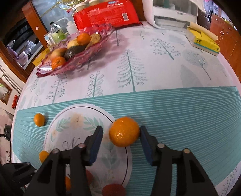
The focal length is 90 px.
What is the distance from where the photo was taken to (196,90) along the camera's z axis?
5.63 inches

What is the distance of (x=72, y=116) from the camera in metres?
0.167

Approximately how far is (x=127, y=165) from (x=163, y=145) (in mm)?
72

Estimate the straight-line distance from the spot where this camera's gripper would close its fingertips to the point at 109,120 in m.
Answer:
0.031

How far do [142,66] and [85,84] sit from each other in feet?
0.449

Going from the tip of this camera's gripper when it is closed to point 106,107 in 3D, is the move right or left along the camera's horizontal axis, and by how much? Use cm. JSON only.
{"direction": "left", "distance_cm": 2.6}

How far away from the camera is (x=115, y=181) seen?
105mm

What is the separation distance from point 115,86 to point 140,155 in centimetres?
13.3

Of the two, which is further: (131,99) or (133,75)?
(133,75)

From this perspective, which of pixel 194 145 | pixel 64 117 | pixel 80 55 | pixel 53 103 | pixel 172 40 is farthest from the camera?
pixel 172 40

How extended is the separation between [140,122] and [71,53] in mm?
247

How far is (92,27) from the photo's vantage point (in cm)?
25.2

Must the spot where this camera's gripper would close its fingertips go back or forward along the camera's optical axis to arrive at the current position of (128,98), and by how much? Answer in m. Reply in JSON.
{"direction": "forward", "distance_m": 0.034}

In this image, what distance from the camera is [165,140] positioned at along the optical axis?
0.120 meters

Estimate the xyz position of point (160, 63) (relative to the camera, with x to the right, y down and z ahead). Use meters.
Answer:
(0.095, -0.095, 0.187)

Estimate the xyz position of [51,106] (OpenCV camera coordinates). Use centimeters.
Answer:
(-18.5, 0.8, 19.4)

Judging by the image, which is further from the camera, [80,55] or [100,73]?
[100,73]

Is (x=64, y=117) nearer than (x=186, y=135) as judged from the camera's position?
No

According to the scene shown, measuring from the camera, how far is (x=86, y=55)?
16.4 cm

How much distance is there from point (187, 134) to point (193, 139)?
0.016 m

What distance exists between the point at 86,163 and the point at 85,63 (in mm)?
253

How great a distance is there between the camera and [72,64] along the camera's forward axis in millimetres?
163

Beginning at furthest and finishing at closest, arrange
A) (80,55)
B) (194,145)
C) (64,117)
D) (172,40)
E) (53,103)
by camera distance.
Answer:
(172,40)
(53,103)
(64,117)
(80,55)
(194,145)

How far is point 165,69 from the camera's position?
6.97 inches

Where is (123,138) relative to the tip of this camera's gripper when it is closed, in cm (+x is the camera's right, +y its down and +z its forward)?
(0.1, 0.4, -2.8)

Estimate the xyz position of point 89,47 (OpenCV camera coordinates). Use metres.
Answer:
(-0.058, -0.107, 0.143)

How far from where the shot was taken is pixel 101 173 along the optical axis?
0.372ft
